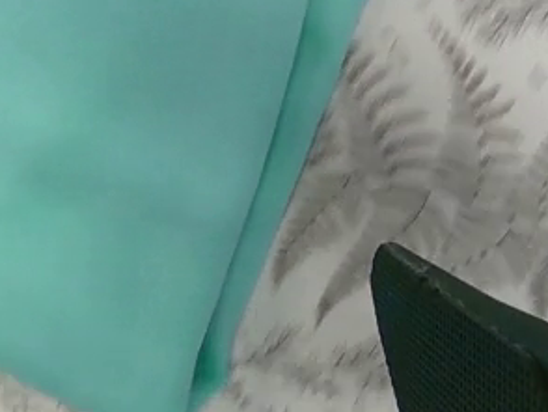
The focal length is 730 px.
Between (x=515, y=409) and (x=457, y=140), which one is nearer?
(x=515, y=409)

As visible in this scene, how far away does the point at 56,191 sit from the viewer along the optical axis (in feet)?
0.756

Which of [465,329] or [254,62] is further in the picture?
[254,62]

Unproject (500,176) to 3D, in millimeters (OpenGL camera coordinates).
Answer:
(67, 9, -231)

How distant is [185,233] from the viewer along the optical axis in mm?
228

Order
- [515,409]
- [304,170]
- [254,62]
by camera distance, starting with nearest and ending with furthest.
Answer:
[515,409]
[254,62]
[304,170]

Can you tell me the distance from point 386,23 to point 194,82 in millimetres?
62

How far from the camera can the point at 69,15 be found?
0.220 m

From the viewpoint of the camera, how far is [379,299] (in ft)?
0.495

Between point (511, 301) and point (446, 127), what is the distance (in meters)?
0.056

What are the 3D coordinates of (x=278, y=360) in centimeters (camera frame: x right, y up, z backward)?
(0.1, -5.2, -25.1)

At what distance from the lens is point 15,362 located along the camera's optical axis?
0.784 ft

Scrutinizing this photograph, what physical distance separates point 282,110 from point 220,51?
0.027 meters

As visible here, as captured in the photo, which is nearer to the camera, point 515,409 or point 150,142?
point 515,409

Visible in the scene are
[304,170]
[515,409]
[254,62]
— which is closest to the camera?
[515,409]

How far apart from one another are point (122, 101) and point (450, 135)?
0.331ft

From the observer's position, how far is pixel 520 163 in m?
0.229

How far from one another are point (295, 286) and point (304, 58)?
0.074m

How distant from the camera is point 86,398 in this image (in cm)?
23.7

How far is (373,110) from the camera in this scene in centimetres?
23.4

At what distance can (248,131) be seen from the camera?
22.0cm

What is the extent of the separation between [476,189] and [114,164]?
0.364 feet

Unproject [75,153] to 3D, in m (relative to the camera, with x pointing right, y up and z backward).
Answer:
(-0.063, 0.017, -0.228)
